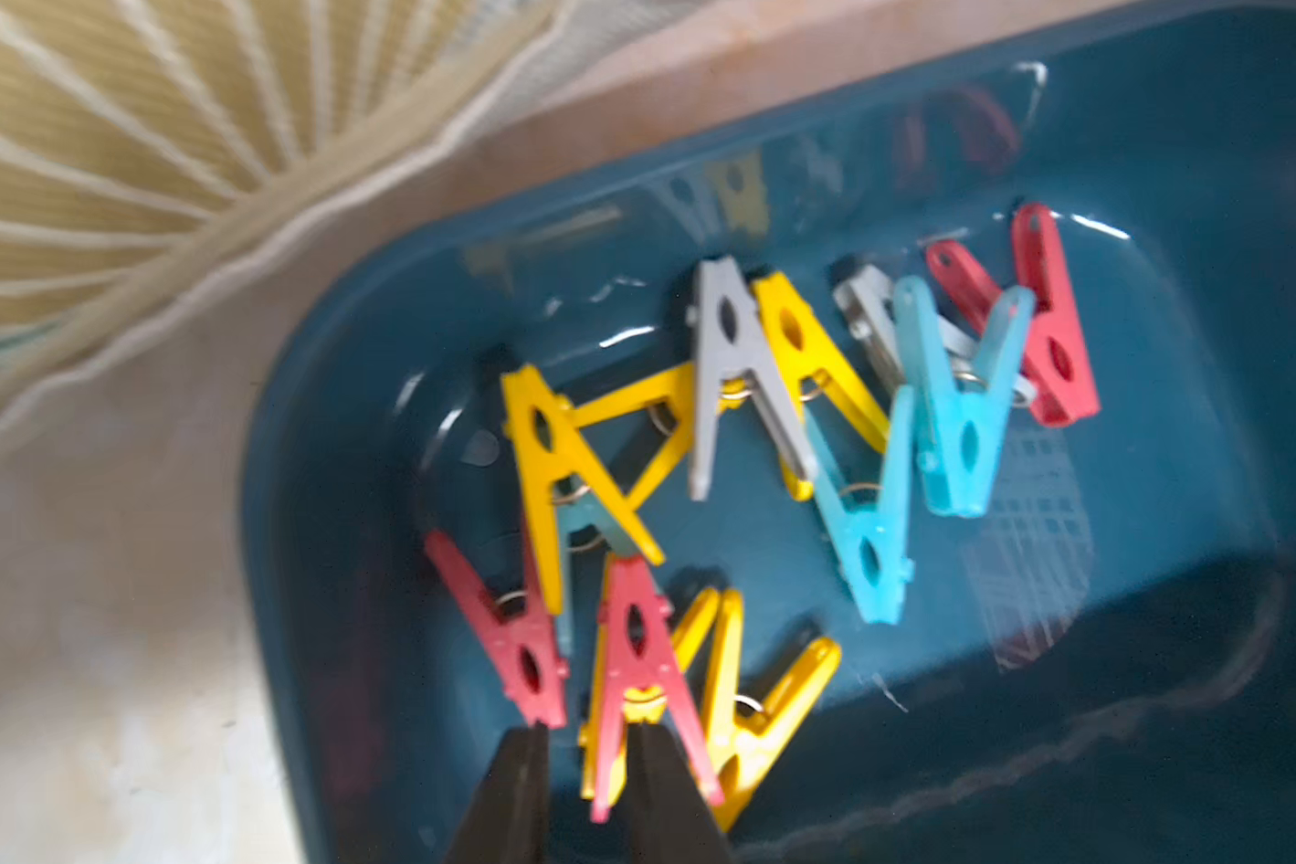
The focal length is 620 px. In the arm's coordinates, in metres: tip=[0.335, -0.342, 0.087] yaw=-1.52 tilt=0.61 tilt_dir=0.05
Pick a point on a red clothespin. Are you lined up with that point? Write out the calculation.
Red clothespin: at (634, 674)
Going straight down, the gripper lands at: (579, 656)
Gap right in the picture ~ 0.013 m
Gap up in the picture ~ -0.001 m
Picture right, in the arm's axes = (cos(yaw), sin(yaw)) = (cos(-1.52), sin(-1.52)) = (0.051, -0.999)
Picture up, in the arm's axes = (-sin(yaw), cos(yaw)) = (0.999, 0.051)
Move = gap right * picture right + gap up * picture up = 0.013 * (0.051, -0.999) + (-0.001) * (0.999, 0.051) = (0.000, -0.013) m
New position = tip + move = (0.335, -0.342) + (0.000, -0.013) = (0.335, -0.355) m
Length of the move = sqrt(0.000**2 + (-0.013)**2) = 0.013 m
Lined up (within 0.02 m)? 0.013 < 0.02, so yes
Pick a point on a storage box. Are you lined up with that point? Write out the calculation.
Storage box: at (1116, 721)
Going straight down, the gripper lands at: (579, 656)
Gap right in the picture ~ 0.142 m
Gap up in the picture ~ -0.017 m
Picture right, in the arm's axes = (cos(yaw), sin(yaw)) = (cos(-1.52), sin(-1.52)) = (0.051, -0.999)
Picture up, in the arm's axes = (-sin(yaw), cos(yaw)) = (0.999, 0.051)
Move = gap right * picture right + gap up * picture up = 0.142 * (0.051, -0.999) + (-0.017) * (0.999, 0.051) = (-0.010, -0.143) m
New position = tip + move = (0.335, -0.342) + (-0.010, -0.143) = (0.325, -0.485) m
Length of the move = sqrt((-0.010)**2 + (-0.143)**2) = 0.143 m
Lined up (within 0.02 m)? 0.143 >= 0.02, so no
